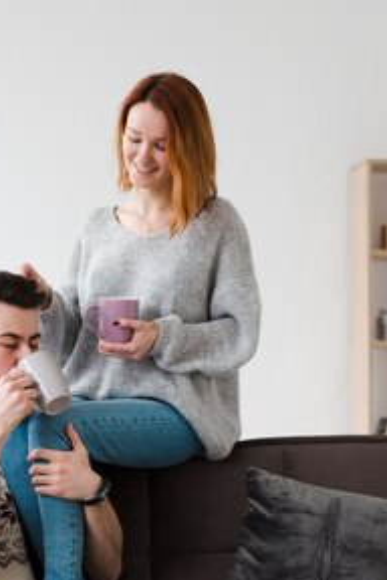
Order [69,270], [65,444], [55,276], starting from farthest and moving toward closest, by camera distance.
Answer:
[55,276]
[69,270]
[65,444]

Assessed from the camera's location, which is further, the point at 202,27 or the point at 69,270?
the point at 202,27

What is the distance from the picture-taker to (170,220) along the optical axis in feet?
11.3

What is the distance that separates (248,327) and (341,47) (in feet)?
10.6

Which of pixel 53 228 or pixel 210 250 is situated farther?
pixel 53 228

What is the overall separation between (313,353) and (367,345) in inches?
10.8

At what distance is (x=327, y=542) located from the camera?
3.16 m

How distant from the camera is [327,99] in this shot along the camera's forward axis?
251 inches

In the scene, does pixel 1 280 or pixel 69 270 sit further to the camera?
pixel 69 270

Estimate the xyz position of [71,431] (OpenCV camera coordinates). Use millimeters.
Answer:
(-237, 276, 3024)

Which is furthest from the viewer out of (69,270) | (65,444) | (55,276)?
(55,276)

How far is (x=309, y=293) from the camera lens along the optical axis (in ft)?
20.8

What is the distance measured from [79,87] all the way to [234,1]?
72cm

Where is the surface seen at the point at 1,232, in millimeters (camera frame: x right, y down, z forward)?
(-753, -224, 6122)

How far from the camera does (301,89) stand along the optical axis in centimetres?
637

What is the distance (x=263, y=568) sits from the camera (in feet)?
10.4

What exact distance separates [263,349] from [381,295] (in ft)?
1.80

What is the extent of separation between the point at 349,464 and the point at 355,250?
301 centimetres

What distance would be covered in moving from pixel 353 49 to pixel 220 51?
1.79 ft

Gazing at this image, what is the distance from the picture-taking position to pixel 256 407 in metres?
6.26

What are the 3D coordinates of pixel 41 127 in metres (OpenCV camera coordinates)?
(-0.60, -0.63, 6.18)

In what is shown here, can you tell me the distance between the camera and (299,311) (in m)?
6.33

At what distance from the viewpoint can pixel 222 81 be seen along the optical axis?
630 centimetres
